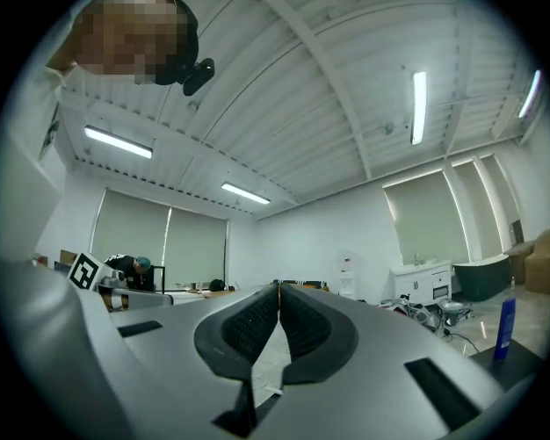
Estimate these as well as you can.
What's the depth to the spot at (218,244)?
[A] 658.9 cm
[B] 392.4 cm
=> [B] 392.4 cm
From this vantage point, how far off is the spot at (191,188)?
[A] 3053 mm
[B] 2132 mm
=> [A] 3053 mm
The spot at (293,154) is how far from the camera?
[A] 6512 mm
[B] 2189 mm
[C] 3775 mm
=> [B] 2189 mm
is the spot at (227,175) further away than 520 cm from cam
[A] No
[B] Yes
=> [A] No
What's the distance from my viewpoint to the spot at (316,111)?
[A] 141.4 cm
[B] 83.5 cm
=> [A] 141.4 cm
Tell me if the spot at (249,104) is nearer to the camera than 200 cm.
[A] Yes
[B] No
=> [A] Yes
